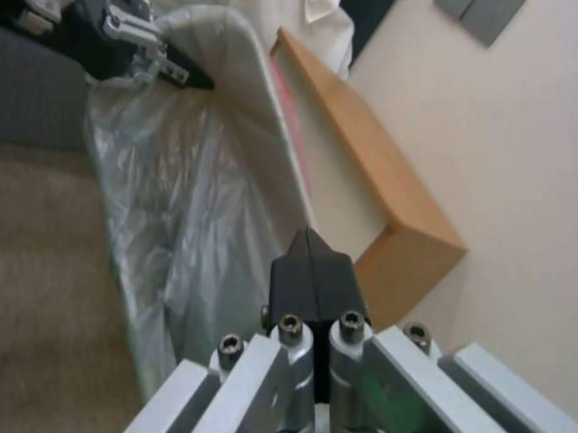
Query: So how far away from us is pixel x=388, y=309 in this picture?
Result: 60.7 centimeters
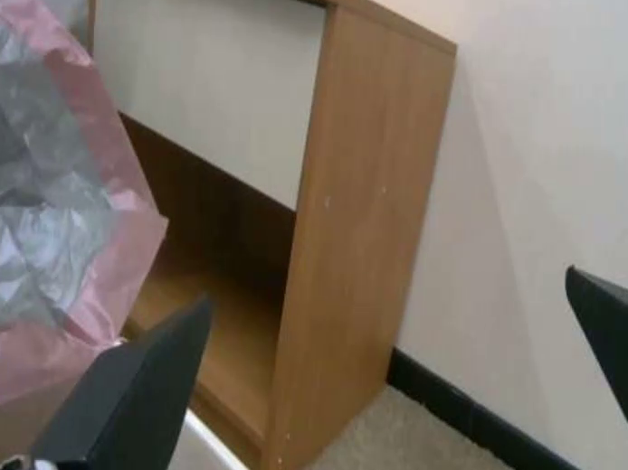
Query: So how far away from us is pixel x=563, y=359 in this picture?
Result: 60.4 centimeters
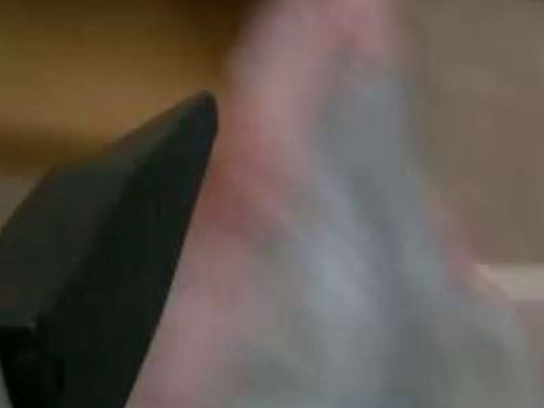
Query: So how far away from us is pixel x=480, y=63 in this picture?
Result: 82.2 centimeters
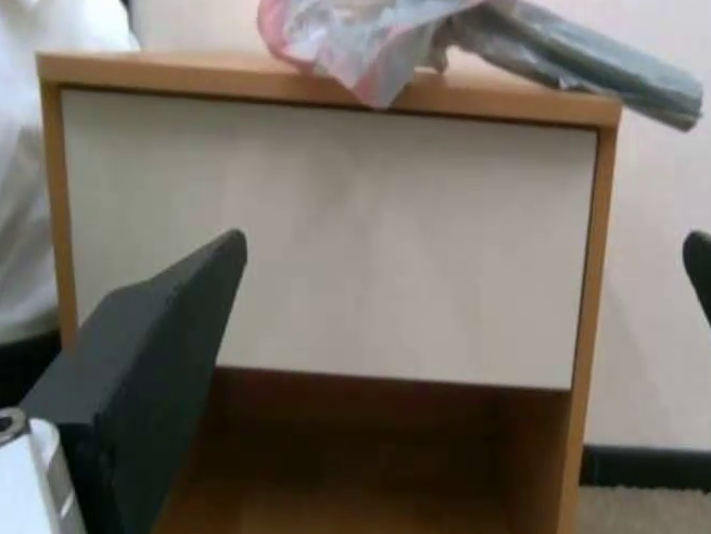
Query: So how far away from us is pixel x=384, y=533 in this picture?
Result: 59.8 centimeters
